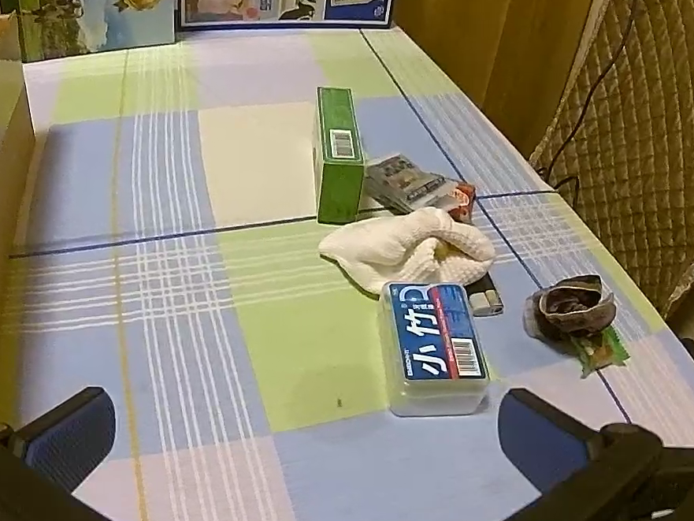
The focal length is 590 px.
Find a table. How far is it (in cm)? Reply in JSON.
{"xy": [244, 459], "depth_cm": 30.3}
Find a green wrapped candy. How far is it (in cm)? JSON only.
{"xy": [604, 354], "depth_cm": 35.9}
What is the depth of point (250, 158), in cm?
50.7
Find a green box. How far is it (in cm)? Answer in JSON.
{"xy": [339, 150], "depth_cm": 42.7}
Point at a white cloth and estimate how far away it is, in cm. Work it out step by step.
Position in the image: (404, 246)
Edges: (330, 261), (490, 240)
Apparent span = √((490 - 330)² + (261 - 240)²) = 161 px
Actual span ≈ 11.3 cm
Distance from the camera = focal length · actual span / apparent span = 590 · 11.3 / 161 = 41.4 cm
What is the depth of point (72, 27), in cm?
60.2
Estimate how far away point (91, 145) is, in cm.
50.2
